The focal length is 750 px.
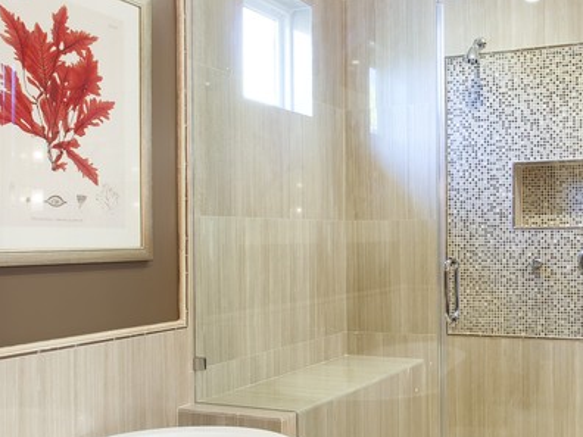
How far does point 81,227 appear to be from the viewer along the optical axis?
9.55ft

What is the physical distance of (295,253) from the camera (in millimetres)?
3291

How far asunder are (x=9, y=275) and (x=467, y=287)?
174 cm

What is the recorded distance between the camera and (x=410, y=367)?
3.01 meters

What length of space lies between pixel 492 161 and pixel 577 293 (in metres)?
0.73

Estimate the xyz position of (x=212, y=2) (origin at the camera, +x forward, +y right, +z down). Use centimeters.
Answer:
(351, -30, -90)

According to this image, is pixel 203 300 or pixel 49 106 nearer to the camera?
pixel 49 106

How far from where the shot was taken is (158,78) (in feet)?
10.9

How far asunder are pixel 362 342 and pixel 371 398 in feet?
0.78

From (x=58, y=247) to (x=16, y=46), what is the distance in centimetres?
65

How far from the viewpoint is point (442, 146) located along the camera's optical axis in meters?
3.05

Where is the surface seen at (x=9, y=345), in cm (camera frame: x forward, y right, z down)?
(262, -87, 42)

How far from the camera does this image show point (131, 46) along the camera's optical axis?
3184mm

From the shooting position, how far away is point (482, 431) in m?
3.14

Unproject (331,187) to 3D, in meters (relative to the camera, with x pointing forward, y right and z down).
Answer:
(3.21, 0.18, -0.12)

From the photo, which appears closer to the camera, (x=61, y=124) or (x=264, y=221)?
(x=61, y=124)

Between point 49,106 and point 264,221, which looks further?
point 264,221

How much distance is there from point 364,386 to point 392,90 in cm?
121

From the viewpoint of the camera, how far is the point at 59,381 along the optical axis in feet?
9.01

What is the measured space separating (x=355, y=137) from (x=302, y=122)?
0.84ft

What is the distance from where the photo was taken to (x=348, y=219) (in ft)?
10.4
